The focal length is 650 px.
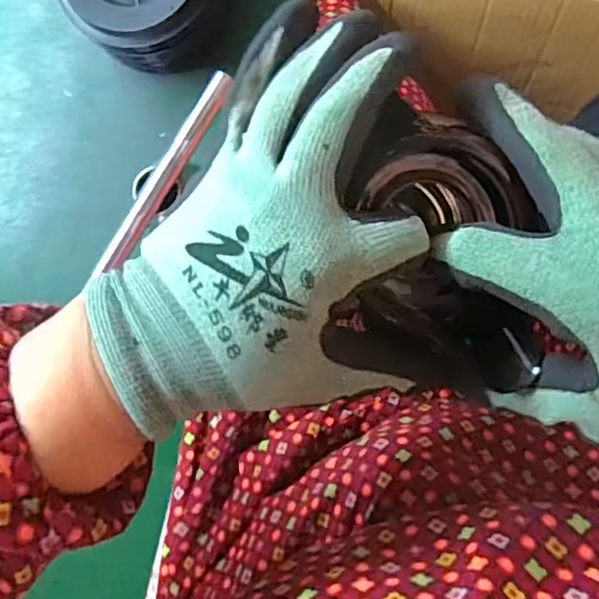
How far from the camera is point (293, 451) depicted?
1.392 ft

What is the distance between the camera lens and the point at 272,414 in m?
0.45

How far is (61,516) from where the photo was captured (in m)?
0.25

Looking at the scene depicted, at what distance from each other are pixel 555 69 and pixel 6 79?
0.51m

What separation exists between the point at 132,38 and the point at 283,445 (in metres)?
0.31

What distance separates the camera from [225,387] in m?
0.24

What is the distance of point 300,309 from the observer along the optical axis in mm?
225

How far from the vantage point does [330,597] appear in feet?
0.92

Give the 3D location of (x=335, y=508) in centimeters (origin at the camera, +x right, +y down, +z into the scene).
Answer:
(1.9, 10.8, 37.6)

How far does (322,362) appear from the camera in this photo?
24.8 centimetres

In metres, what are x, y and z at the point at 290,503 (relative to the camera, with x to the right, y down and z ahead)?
(-0.006, 0.112, 0.398)

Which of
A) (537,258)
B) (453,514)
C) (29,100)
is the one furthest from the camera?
(29,100)

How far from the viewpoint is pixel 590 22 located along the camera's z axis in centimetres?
54.6

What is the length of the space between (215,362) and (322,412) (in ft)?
0.67

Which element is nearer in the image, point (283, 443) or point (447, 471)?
point (447, 471)

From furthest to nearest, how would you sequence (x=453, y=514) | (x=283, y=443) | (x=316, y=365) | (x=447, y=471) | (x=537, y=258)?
(x=283, y=443) > (x=447, y=471) > (x=453, y=514) > (x=316, y=365) > (x=537, y=258)

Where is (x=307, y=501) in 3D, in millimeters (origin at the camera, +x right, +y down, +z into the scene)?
(4, 108, 391)

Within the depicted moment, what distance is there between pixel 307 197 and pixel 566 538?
0.18m

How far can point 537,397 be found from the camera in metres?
0.25

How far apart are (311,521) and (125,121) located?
1.131 ft

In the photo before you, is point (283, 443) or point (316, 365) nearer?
point (316, 365)

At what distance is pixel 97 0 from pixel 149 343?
0.34m

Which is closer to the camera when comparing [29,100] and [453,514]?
[453,514]
